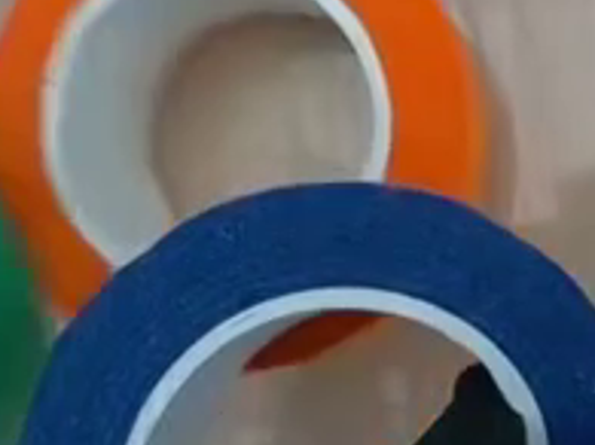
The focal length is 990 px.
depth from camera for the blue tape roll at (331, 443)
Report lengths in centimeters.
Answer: Looks like 14.0 cm.
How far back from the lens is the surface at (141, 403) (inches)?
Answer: That's 3.8 in.
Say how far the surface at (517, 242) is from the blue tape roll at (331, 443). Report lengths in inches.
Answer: It's about 2.4 in.
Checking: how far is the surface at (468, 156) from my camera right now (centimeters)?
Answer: Looks like 11.9 cm.
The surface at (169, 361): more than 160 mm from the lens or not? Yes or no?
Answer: No.
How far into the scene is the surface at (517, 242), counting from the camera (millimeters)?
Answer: Estimated at 90 mm.
